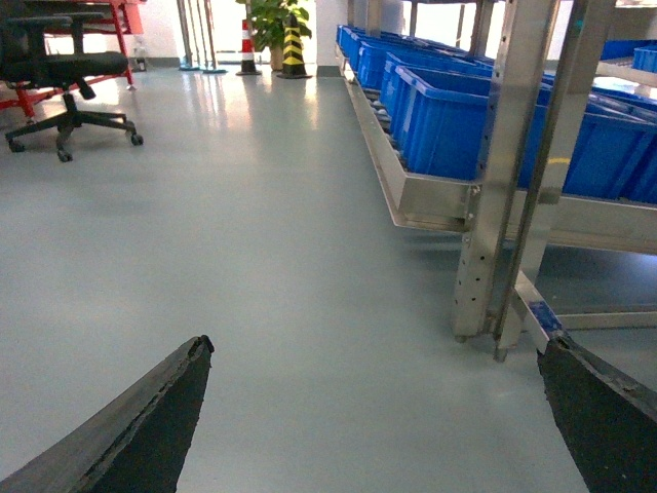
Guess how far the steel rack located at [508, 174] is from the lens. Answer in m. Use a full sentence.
The range from the camera to the steel rack located at [508, 174] is 0.709 metres.
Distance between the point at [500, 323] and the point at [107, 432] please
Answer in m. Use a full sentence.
distance from the point at [500, 323] to the point at [107, 432] is roughly 0.864 metres
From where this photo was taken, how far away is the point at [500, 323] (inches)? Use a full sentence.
Along the camera's viewing axis, the point at [500, 323] is 33.0 inches out.
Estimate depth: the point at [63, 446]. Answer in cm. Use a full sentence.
The point at [63, 446] is at a depth of 6.9 centimetres.
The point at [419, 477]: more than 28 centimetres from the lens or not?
Yes
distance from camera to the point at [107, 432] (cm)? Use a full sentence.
In this image, the depth of the point at [107, 432] is roughly 7.0 centimetres.
